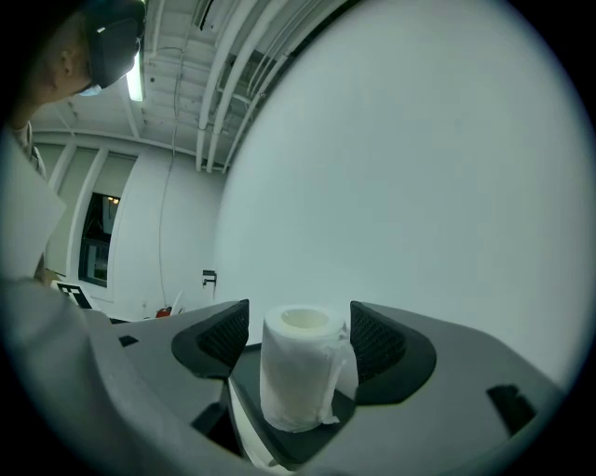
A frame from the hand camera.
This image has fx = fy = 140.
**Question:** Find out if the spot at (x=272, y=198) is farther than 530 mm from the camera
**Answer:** no

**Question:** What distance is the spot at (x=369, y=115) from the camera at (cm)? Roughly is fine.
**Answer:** approximately 14 cm

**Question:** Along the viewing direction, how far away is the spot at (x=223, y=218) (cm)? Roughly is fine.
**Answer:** approximately 108 cm

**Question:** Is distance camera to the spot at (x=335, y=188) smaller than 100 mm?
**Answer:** no

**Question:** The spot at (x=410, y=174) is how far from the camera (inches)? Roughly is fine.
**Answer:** approximately 4 in

